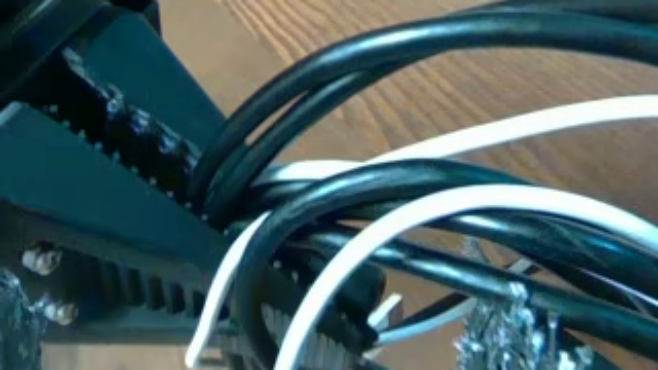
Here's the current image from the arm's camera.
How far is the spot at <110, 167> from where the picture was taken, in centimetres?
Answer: 12 centimetres.
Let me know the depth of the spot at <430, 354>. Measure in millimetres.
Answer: 359 millimetres.
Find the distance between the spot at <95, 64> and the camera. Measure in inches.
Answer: 5 inches.
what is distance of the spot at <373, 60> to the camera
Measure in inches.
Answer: 4 inches.
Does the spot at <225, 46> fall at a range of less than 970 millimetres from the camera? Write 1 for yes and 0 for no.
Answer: 1
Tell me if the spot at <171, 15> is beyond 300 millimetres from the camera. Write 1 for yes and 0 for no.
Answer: 1
